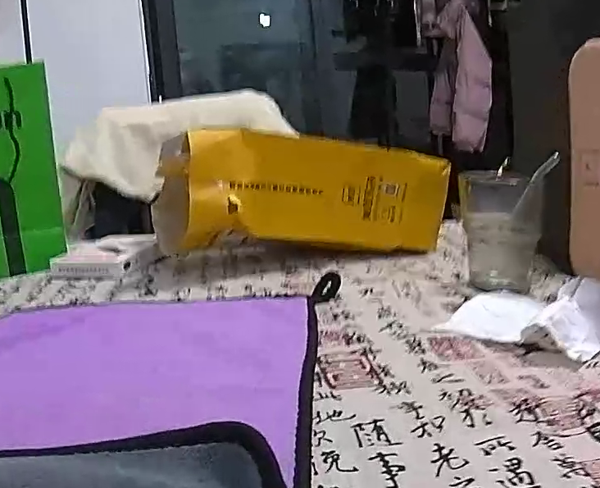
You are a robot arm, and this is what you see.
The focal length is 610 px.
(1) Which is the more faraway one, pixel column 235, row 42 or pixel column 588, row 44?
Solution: Pixel column 235, row 42
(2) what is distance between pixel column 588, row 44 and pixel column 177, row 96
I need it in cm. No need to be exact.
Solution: 187 centimetres
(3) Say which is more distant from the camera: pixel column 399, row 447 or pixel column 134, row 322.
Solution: Pixel column 134, row 322
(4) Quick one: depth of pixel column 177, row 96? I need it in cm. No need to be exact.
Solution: 218 centimetres
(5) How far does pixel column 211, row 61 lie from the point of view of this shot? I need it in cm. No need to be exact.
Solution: 224 centimetres
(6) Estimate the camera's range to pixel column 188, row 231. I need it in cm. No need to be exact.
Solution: 58 centimetres
